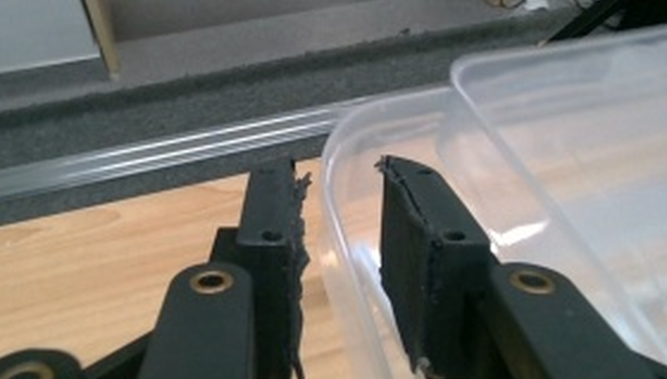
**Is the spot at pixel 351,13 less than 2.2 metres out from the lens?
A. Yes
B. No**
A. Yes

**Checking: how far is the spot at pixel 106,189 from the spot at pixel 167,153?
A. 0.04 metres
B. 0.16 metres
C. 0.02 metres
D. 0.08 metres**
B. 0.16 metres

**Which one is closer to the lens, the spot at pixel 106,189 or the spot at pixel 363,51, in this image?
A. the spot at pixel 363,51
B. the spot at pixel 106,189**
B. the spot at pixel 106,189

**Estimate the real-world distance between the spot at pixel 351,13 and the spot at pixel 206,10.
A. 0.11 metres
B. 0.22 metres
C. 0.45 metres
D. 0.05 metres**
C. 0.45 metres

